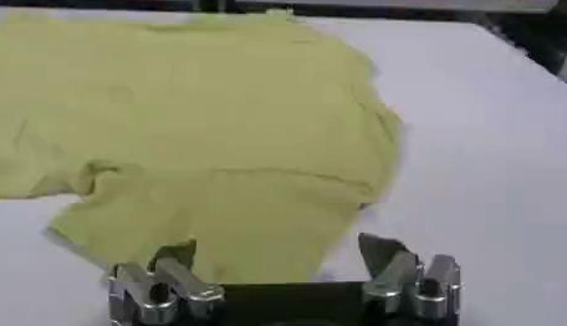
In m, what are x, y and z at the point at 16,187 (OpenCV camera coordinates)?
(-0.187, 0.017, 0.281)

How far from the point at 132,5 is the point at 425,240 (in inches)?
48.36

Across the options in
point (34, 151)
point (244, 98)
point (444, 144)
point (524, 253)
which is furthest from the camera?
point (244, 98)

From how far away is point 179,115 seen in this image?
1.238 ft

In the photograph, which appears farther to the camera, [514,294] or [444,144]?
[444,144]

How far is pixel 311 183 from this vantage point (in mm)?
305

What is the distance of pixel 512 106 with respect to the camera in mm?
442

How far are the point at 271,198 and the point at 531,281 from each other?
167mm

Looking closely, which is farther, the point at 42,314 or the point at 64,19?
the point at 64,19

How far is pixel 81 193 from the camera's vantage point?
0.925 ft

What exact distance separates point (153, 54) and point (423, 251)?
0.389m

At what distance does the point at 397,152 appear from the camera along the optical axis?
354 millimetres

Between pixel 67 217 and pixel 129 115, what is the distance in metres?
0.138

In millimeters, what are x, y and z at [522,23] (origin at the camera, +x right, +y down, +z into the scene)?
(736, -430, 1278)

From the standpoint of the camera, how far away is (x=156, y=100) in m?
0.401

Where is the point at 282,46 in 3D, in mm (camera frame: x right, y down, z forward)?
(-1, -151, 535)

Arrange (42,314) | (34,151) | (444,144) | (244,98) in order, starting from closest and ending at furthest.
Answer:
(42,314) → (34,151) → (444,144) → (244,98)

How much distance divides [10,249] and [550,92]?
0.539 metres

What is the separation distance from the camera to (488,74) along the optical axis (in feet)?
1.682

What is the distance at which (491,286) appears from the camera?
0.242 meters

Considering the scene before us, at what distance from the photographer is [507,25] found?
1343 mm

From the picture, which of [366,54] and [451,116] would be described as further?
[366,54]

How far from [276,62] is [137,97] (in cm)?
17.1
